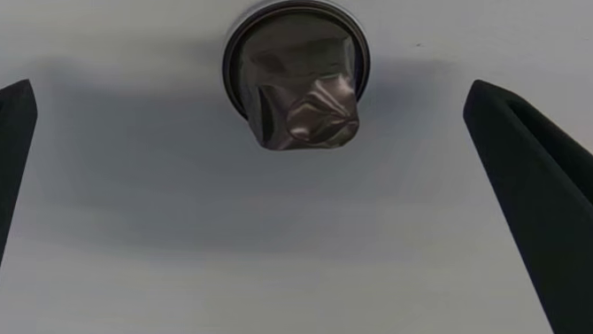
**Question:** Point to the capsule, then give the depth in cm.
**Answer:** (299, 73), 11 cm

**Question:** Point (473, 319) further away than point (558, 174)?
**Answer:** yes

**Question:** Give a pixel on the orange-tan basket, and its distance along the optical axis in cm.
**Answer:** not in the image

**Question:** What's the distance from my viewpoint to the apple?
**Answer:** not in frame

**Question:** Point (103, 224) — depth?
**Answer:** 16 cm

